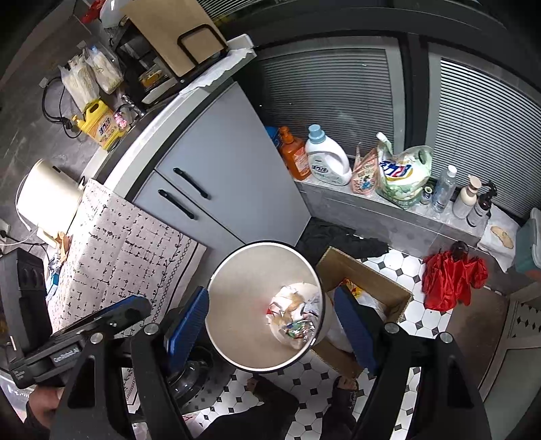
depth reading for the grey cabinet @ <220, 169>:
53 centimetres
depth reading for point <242, 350>:
36 centimetres
depth reading for the patterned cloth @ <118, 254>:
35 centimetres
depth reading for point <230, 299>:
44 centimetres
depth reading for the bin @ <237, 305>:
45 centimetres
depth reading for point <174, 125>:
37 centimetres
line length the patterned cloth @ <118, 254> to the bin @ <237, 305>:
29 centimetres
